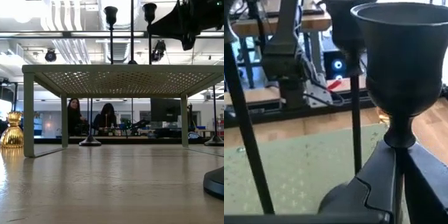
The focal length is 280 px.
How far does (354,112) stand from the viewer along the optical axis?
198 mm

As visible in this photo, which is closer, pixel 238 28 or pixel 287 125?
pixel 287 125

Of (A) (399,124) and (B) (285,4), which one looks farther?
(B) (285,4)

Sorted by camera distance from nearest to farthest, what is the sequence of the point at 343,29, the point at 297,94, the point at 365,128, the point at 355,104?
the point at 343,29 → the point at 355,104 → the point at 365,128 → the point at 297,94

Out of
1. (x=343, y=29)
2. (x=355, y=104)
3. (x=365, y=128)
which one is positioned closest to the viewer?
(x=343, y=29)

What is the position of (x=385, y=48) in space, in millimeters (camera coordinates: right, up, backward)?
(15, 19, -85)

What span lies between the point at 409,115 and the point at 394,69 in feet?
0.06

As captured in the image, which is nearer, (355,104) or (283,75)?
(355,104)

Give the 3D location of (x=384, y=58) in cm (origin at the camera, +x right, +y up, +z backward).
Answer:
(1.5, 1.6, -8.7)

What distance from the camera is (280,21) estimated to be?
59.2 centimetres

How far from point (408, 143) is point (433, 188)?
32mm

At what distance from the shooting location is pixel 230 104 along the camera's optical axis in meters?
0.72

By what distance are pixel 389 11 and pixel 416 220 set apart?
0.07 metres

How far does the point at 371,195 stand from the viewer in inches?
2.56

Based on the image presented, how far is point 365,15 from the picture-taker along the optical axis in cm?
10.1

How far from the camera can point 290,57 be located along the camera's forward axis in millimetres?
584

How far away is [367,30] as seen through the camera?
0.09 metres

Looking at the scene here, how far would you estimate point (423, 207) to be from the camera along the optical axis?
74mm

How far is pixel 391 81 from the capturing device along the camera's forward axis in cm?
8.9

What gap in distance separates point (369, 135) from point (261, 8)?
1.44 meters

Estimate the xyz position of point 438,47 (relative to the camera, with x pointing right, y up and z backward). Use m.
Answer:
(0.031, 0.020, -0.083)

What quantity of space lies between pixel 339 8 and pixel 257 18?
152.3cm

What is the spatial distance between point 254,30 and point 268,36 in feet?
0.25
